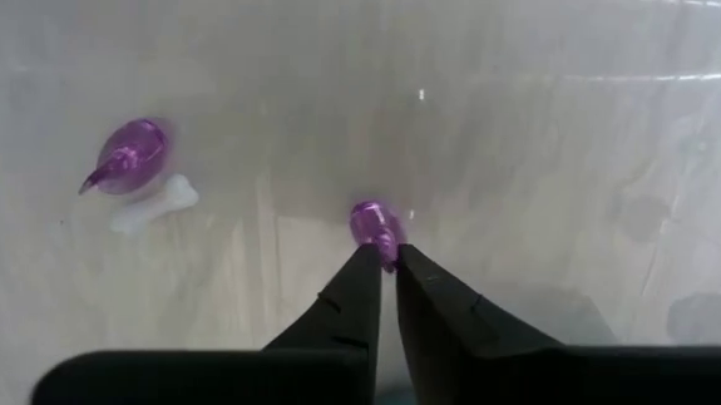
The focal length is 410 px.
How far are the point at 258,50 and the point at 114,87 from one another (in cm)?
3.9

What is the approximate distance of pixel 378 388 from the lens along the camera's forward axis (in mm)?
146

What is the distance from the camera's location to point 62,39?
9.9 centimetres

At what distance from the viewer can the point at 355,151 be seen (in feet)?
0.378

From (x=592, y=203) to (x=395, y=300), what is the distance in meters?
0.069

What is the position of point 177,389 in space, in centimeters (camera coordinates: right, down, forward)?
(-1.5, 1.6, 3.4)

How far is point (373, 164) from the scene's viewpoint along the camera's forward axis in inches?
4.62

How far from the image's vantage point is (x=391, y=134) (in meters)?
0.114

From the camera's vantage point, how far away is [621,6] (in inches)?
4.22

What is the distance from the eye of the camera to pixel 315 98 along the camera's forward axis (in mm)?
109

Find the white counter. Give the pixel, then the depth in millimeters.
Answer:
(559,139), 119 millimeters

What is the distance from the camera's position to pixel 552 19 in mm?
107

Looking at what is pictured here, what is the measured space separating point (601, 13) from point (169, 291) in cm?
14.7

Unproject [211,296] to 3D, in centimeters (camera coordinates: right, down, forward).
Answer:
(-4.7, 3.0, 12.8)

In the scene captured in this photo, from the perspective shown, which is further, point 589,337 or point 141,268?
point 589,337

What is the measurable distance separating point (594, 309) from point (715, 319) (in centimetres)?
4.8

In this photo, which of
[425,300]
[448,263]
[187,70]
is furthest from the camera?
[448,263]

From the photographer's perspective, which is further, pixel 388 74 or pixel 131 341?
pixel 131 341
